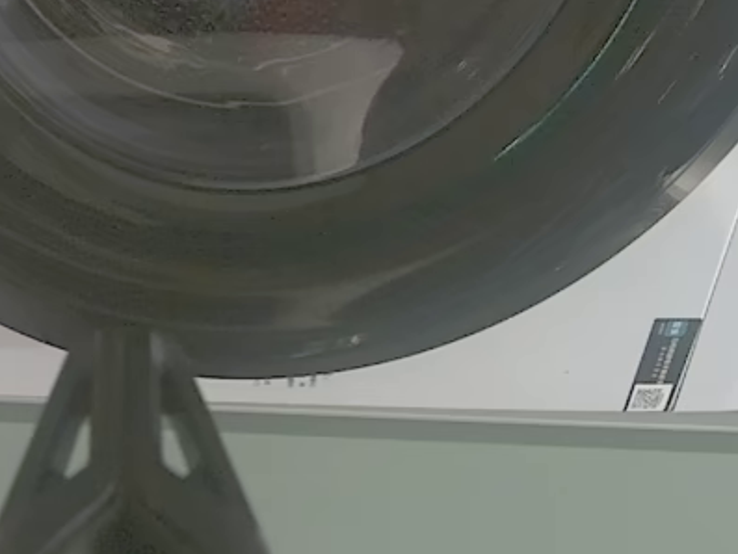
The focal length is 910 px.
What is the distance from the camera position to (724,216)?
0.52m

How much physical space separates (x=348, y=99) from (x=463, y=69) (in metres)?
0.06

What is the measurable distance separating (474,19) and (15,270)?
25.5 cm

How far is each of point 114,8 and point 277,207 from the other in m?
0.13

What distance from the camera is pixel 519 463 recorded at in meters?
0.62

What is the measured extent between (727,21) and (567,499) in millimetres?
337

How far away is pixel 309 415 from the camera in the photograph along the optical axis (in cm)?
60.0

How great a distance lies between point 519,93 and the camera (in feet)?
1.47

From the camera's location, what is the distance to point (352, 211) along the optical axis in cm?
47.3

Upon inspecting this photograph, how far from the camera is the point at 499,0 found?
0.44 meters

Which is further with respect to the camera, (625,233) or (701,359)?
(701,359)

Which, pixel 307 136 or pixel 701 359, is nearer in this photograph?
pixel 307 136

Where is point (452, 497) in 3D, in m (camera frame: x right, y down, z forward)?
(0.054, 0.148, 0.634)

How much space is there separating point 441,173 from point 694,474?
11.70 inches

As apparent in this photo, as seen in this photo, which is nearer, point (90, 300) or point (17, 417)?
point (90, 300)

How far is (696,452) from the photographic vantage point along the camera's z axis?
2.041 feet

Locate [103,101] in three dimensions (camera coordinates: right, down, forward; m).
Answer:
(-0.140, -0.094, 0.470)

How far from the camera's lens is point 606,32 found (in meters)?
0.43

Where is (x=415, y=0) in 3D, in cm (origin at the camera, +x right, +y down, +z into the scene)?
(2.0, -12.9, 44.8)

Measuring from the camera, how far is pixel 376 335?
19.29 inches

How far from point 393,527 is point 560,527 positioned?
111 mm
